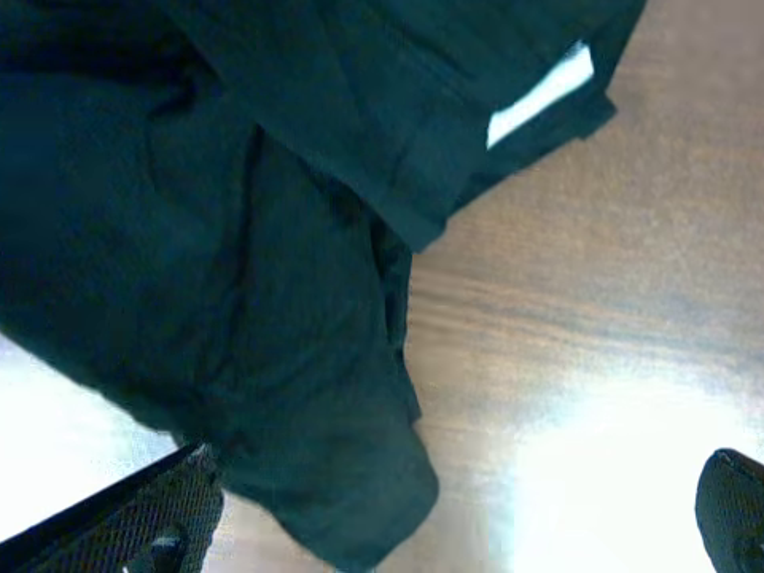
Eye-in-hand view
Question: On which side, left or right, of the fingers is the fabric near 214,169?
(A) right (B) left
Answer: B

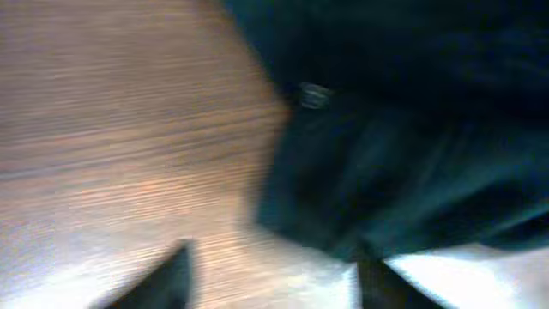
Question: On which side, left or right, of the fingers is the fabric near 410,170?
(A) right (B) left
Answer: A

